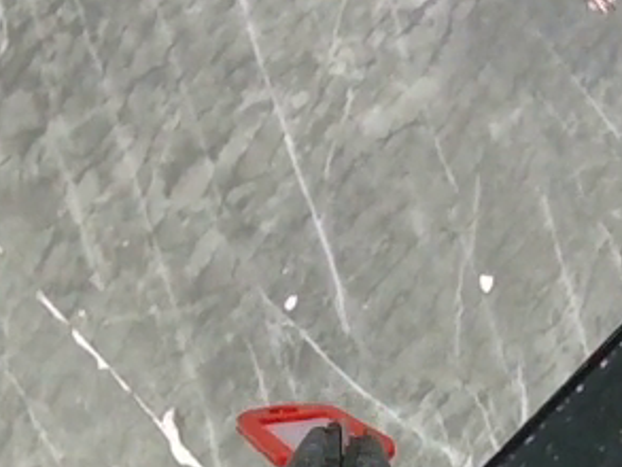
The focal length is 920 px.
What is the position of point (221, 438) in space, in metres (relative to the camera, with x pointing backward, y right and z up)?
(-0.433, -0.042, -0.098)

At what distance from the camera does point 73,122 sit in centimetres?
42.7

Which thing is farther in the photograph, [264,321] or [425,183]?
[425,183]

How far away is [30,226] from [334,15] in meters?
0.178

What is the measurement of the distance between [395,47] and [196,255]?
0.484ft

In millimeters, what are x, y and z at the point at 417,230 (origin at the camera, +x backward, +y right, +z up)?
(-471, 55, 1)

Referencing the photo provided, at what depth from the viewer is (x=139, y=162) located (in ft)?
1.423

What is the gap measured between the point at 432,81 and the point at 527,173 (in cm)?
7.1

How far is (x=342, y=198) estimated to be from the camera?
1.511 ft

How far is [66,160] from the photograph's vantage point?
0.425 meters

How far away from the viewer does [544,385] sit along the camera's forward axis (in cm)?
48.5

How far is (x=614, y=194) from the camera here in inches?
19.99

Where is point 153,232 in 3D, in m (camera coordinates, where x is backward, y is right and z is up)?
(-0.433, -0.071, -0.001)

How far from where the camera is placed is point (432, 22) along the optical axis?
48.3 cm

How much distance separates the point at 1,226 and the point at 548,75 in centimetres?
29.0

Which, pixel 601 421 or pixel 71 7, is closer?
pixel 71 7

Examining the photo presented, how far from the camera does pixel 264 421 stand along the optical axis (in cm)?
43.7

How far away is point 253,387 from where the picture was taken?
0.440 meters

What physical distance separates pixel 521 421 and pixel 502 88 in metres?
0.178

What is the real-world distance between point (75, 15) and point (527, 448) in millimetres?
309
